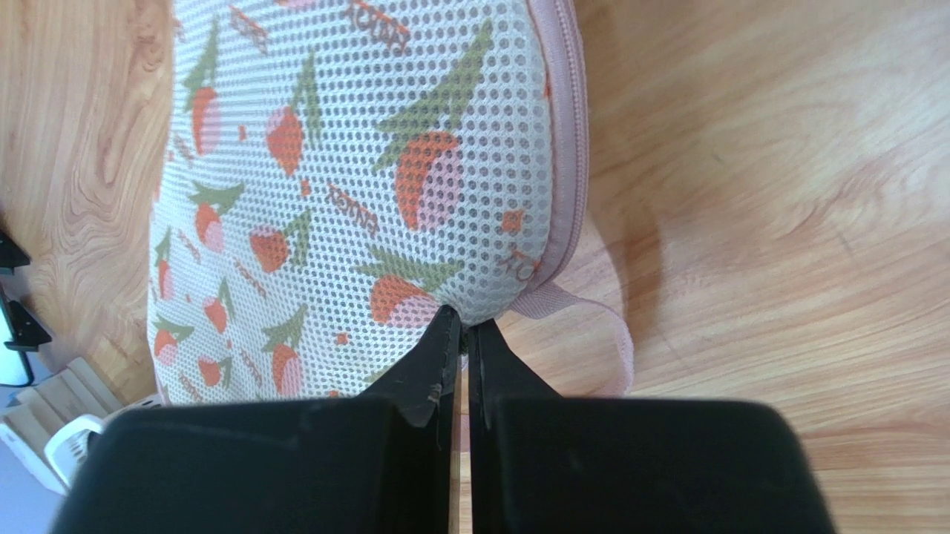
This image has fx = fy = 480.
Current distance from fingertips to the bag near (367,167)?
5.7 cm
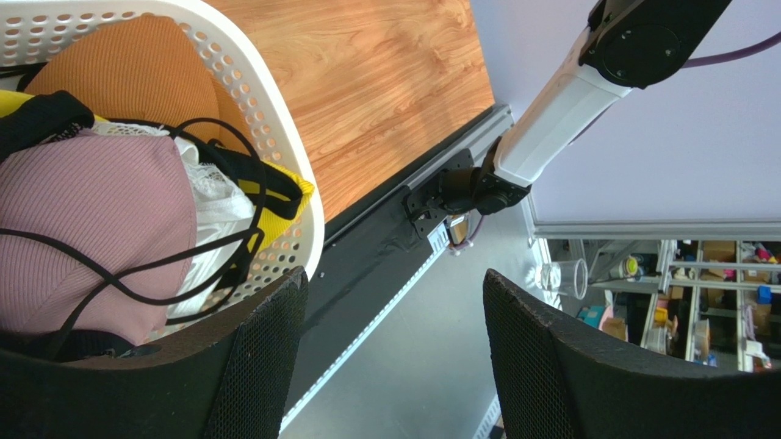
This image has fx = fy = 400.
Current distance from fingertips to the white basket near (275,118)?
22.0 cm
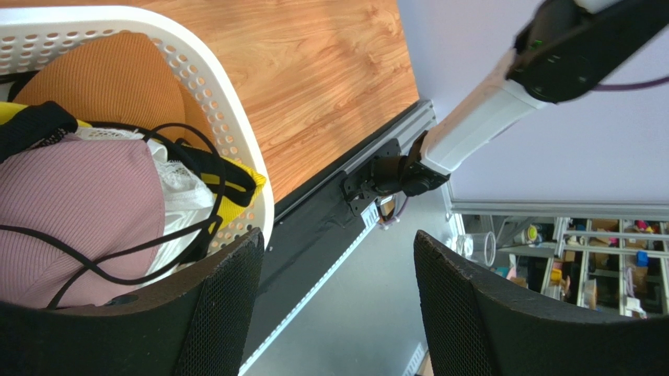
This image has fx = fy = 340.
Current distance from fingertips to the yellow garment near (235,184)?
18.2 cm
